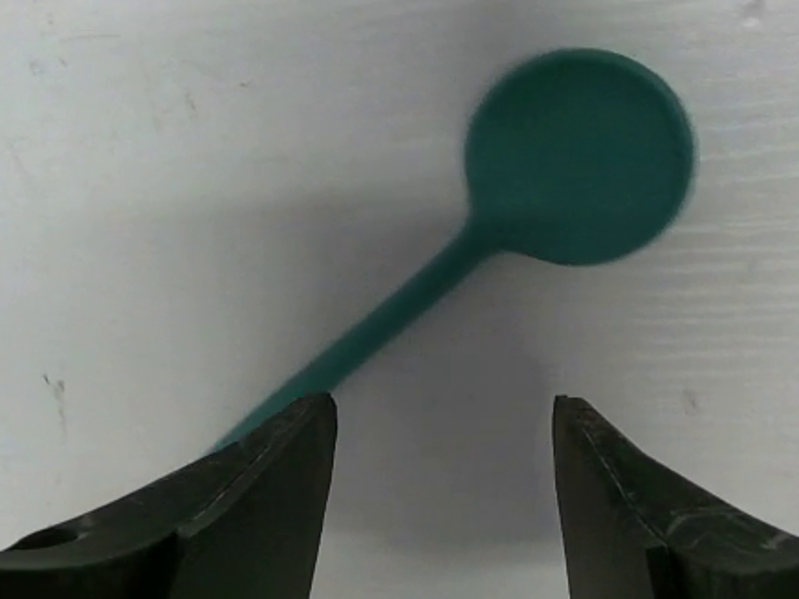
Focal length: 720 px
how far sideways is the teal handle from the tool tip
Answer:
Right 0.5 cm.
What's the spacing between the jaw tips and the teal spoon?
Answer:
Approx. 6.0 cm.
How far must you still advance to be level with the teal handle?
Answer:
Approx. 2.8 cm.
